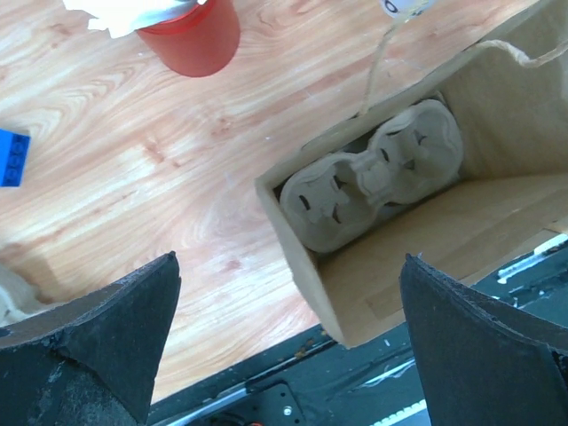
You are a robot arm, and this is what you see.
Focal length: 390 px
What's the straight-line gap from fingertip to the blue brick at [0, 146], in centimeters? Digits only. 45.0
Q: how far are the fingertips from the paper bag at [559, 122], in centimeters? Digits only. 23.3
